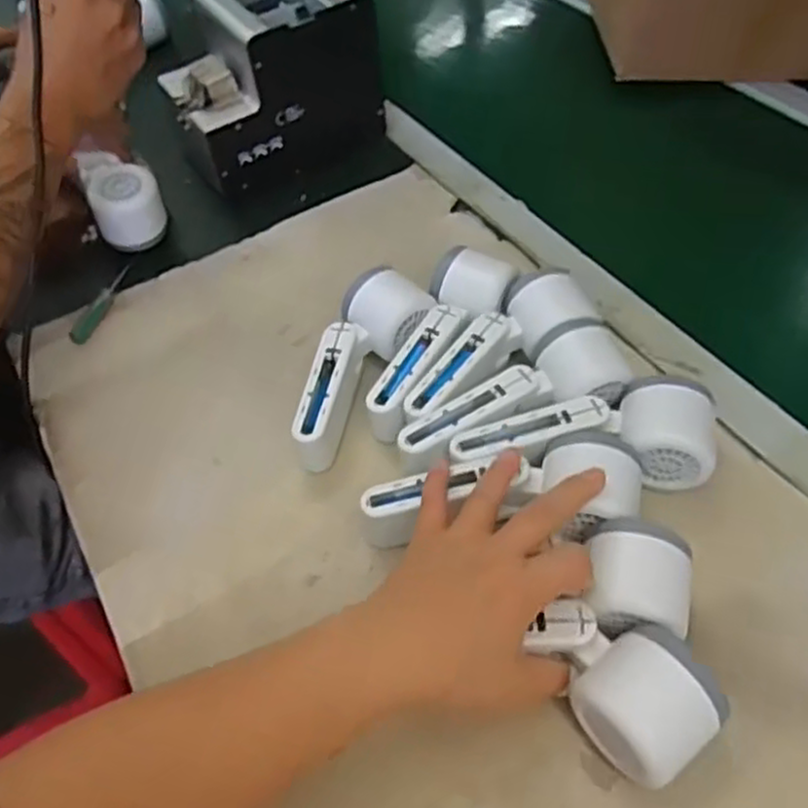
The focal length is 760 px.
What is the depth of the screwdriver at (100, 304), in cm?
63.9
